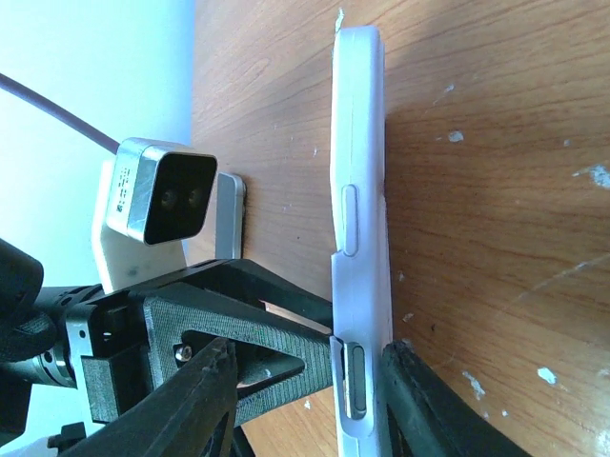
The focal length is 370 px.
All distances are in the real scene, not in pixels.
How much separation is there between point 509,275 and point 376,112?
6.4cm

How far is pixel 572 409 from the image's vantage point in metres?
0.10

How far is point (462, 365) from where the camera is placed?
12.8cm

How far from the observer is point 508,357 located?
0.372 ft

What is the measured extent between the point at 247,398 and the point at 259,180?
0.629 feet

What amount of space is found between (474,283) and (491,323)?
14 millimetres

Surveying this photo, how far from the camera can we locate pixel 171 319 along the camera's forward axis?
0.14 meters

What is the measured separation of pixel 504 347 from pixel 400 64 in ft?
0.38

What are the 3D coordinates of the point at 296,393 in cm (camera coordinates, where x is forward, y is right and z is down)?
(14.1, -0.3, 6.3)

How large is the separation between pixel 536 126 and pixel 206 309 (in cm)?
12.6

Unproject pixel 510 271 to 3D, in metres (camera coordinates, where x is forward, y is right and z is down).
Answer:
(0.113, 0.063, 0.014)

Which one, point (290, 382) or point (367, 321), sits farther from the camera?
point (290, 382)

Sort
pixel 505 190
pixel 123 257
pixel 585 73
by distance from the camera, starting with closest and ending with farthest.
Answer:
1. pixel 585 73
2. pixel 505 190
3. pixel 123 257

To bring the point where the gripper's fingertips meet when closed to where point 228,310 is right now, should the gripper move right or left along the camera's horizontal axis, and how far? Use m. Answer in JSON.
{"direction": "left", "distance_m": 0.031}

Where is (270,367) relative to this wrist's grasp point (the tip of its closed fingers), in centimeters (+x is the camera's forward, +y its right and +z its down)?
(5.6, -1.6, 2.5)

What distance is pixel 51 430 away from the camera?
61.1cm

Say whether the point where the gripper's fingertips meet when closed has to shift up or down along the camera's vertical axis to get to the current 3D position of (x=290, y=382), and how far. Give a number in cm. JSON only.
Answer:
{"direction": "down", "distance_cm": 2.7}

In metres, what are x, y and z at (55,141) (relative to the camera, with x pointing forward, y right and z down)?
(0.560, -0.378, -0.130)

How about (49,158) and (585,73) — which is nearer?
(585,73)

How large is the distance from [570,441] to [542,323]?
31mm

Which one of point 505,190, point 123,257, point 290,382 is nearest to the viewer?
point 505,190

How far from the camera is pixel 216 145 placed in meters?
0.43

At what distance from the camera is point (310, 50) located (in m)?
0.23

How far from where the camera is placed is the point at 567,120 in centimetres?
9.8

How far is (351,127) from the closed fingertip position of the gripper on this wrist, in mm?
61

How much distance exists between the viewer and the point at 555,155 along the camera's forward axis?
3.98 inches

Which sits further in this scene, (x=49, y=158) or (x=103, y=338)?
(x=49, y=158)
